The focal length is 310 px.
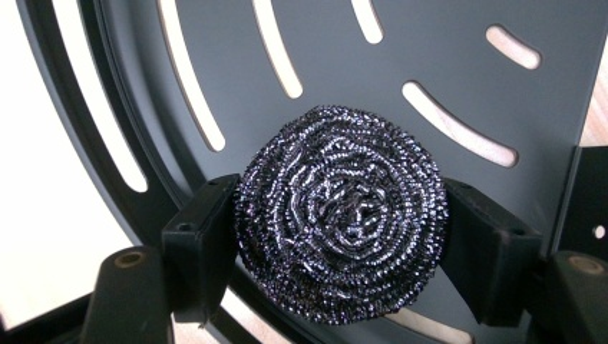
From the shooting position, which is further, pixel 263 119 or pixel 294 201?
pixel 263 119

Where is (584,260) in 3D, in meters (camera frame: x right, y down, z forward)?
(0.056, 0.018, 0.062)

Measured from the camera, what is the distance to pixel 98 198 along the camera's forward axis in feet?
0.471

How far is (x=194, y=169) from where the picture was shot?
5.41 inches

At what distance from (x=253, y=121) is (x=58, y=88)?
0.068m

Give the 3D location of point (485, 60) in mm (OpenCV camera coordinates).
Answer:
(76, -46, 129)

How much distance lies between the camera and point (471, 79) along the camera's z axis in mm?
130

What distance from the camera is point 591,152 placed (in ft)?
0.401

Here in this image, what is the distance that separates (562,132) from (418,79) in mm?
64

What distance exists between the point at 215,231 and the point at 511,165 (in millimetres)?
125

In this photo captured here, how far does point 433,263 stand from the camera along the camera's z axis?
73 mm

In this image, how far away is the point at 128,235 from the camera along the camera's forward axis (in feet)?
0.293

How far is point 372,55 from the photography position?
0.433 ft

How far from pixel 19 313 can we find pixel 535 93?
10.05 inches

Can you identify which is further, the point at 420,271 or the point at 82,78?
the point at 82,78

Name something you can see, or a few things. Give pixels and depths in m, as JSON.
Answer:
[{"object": "dark quarter-round tray", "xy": [461, 65], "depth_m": 0.130}, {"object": "round steel-wool scourer", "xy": [342, 215], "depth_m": 0.069}]

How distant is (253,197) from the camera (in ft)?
0.244
